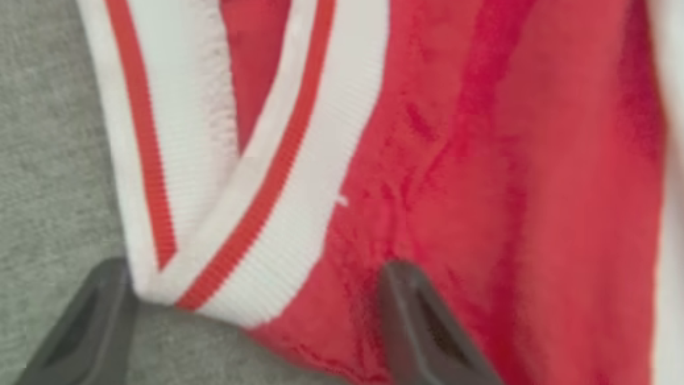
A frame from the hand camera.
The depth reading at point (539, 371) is 0.098 m.
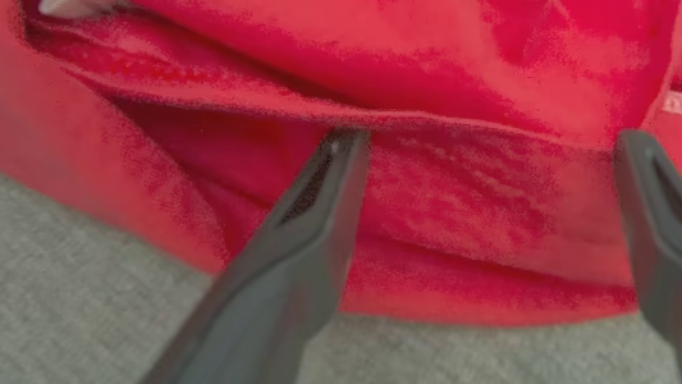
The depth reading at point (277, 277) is 0.081 m.
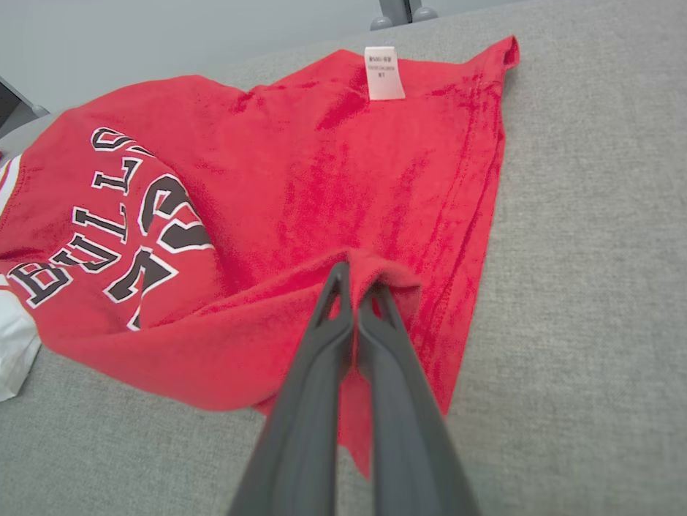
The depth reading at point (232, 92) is 0.276 m.
